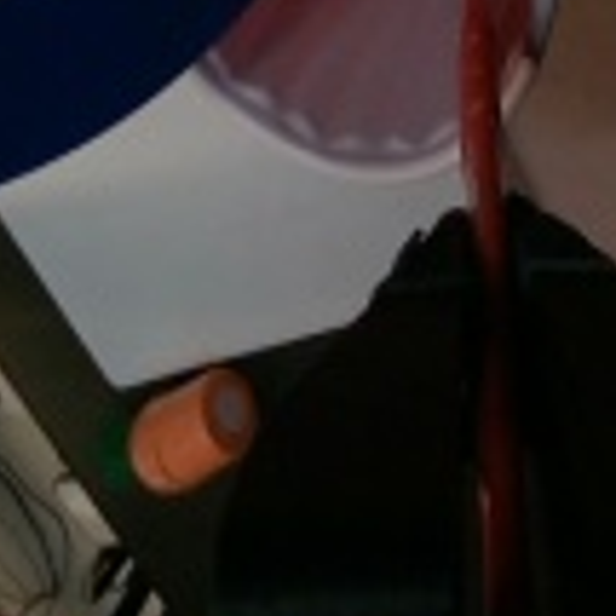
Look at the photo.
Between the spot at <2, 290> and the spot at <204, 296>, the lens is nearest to the spot at <204, 296>.
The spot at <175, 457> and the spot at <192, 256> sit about 80 millimeters from each other.
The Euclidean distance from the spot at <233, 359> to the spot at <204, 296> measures 31 millimeters.
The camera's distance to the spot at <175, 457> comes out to 469 millimeters.
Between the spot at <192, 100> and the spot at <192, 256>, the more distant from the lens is the spot at <192, 256>.
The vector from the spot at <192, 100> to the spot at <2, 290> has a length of 223 millimeters.
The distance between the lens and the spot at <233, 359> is 466 millimeters.
